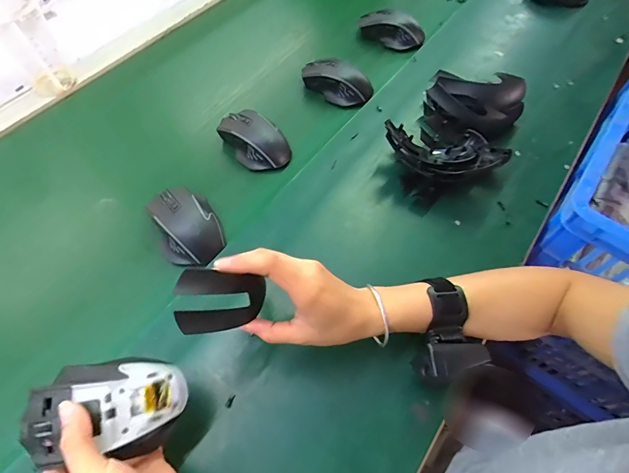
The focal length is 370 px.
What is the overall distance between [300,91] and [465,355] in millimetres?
448

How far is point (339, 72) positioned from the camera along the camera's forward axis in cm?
58.4

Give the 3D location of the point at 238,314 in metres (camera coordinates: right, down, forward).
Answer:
(-0.065, 0.067, 0.322)

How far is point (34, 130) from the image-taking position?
697 mm

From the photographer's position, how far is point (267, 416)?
36.1 cm

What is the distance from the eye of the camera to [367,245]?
0.48 metres

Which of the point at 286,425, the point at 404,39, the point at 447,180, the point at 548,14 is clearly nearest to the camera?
the point at 286,425

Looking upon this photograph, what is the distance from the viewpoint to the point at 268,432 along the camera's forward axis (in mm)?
357

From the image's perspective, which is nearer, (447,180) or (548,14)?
(447,180)

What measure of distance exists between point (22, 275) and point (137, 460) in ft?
2.12

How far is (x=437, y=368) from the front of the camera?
1.077 feet

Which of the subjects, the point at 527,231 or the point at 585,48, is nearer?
the point at 527,231

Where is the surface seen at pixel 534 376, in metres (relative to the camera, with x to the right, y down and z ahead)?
(0.413, 0.263, 0.702)

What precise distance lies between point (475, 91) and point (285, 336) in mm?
417

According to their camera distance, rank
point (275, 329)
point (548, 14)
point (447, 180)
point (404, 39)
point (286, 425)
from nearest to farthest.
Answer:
point (275, 329) → point (286, 425) → point (447, 180) → point (404, 39) → point (548, 14)

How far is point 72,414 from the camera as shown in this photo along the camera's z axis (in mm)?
267

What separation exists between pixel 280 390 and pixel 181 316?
145mm

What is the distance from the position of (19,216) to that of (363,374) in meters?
0.74

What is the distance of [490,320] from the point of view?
1.204ft

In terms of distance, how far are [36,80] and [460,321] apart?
689 mm

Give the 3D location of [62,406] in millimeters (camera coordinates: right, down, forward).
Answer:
(-181, 121, 268)

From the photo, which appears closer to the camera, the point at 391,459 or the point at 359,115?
the point at 391,459

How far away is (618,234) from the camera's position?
0.40 meters
